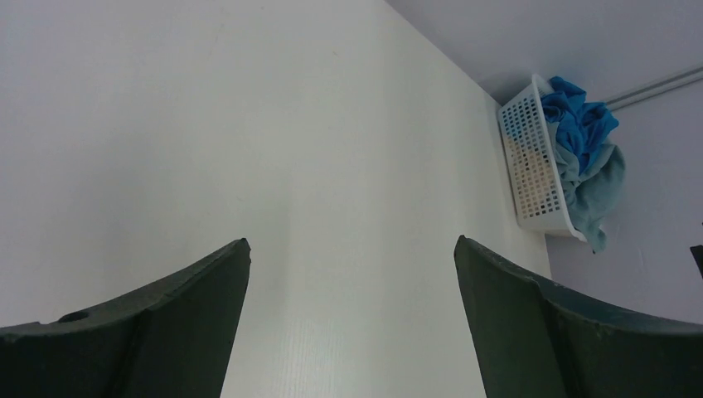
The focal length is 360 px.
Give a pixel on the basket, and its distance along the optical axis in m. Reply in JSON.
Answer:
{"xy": [531, 165], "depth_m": 0.724}

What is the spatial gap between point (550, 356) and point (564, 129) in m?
0.739

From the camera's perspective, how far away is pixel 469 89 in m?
0.738

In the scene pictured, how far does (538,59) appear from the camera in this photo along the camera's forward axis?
73.8 centimetres

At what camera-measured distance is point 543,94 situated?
76.9cm

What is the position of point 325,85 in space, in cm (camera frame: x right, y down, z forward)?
(-3.9, -14.0, 43.5)

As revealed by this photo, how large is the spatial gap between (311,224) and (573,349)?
0.315m

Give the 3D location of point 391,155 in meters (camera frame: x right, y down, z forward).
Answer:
(0.047, -0.062, 0.496)

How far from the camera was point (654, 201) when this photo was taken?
2.492 feet

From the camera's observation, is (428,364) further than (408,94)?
No

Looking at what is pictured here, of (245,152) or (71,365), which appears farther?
(245,152)

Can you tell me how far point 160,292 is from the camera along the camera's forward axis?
0.088m

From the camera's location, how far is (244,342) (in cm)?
29.2

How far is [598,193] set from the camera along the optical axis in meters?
0.703

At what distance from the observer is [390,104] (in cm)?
52.4

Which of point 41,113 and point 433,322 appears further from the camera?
point 433,322

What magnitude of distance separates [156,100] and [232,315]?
239mm

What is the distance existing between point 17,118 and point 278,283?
8.58 inches
